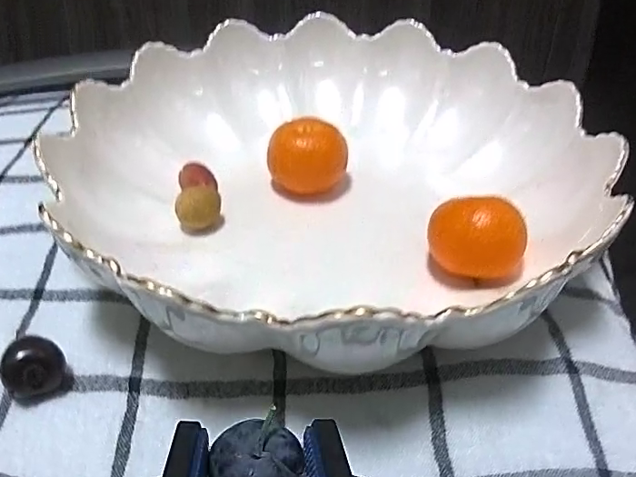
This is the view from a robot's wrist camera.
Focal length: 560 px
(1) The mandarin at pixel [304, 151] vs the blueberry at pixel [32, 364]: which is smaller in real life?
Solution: the blueberry
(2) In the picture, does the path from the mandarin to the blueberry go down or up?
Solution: down
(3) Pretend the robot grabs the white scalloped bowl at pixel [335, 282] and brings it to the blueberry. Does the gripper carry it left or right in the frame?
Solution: left
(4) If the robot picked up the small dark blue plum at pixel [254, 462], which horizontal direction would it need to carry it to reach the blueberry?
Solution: left
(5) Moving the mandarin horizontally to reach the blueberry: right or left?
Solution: left
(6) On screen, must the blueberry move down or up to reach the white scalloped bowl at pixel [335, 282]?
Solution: up
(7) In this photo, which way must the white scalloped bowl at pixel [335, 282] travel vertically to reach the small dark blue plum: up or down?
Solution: down
